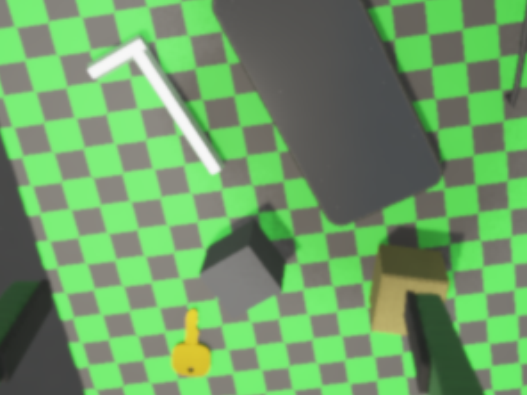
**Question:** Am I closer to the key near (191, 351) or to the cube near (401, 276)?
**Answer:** The cube.

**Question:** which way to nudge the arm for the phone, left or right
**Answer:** Right.

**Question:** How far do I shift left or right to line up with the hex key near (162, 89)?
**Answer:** Left: 0.061 m.

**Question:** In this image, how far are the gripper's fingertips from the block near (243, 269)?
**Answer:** 0.248 m.

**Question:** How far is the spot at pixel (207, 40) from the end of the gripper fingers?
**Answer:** 0.252 m.

